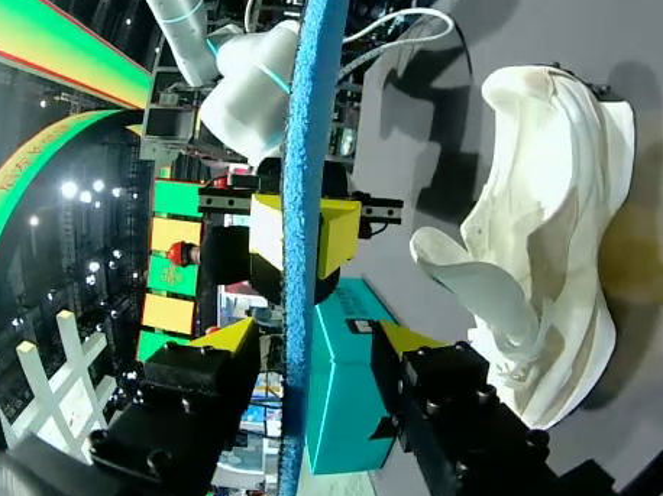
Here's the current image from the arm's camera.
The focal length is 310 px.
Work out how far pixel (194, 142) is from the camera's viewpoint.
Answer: 211.7 centimeters from the camera.
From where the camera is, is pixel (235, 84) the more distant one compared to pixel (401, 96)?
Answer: No
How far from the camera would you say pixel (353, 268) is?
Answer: The camera is 86.3 centimeters from pixel (353, 268).
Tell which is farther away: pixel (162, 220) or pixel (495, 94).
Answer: Farther: pixel (162, 220)
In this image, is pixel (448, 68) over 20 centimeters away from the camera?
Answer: Yes
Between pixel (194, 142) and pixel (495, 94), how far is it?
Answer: It's about 239.1 centimeters.
